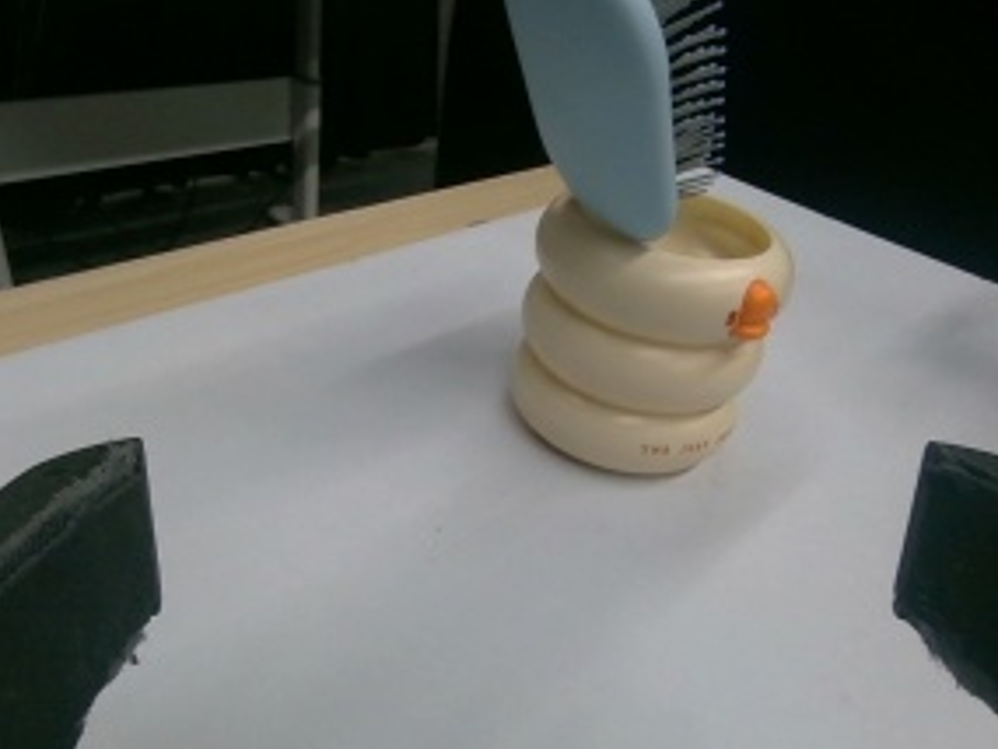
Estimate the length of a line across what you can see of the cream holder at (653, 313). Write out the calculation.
Real span: about 9.6 cm
Edge pixels: (523, 307), (760, 352)
Apparent span = sqrt((760 - 523)^2 + (352 - 307)^2) = 241 px
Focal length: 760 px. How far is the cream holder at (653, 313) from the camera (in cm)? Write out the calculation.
Depth = focal length * real span / apparent span = 760 * 9.6 / 241 = 30.3 cm
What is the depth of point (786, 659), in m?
0.260
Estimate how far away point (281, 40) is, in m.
1.829
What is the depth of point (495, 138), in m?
1.650
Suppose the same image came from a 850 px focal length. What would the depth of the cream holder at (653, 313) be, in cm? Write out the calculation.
Depth = focal length * real span / apparent span = 850 * 9.6 / 241 = 33.9 cm
